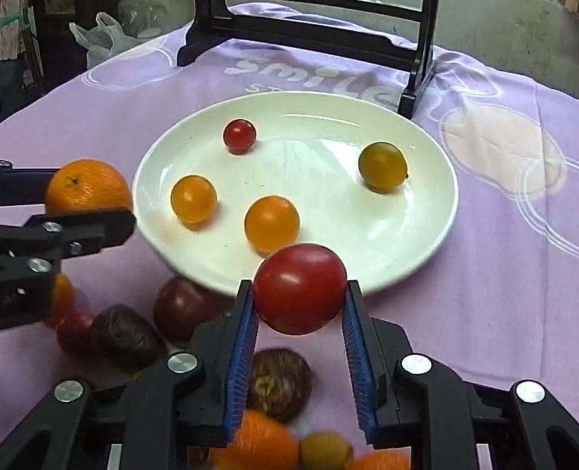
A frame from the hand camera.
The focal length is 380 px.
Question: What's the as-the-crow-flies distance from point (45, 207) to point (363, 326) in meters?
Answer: 0.155m

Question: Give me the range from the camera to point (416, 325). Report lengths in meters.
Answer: 0.234m

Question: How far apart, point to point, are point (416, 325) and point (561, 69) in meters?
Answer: 1.003m

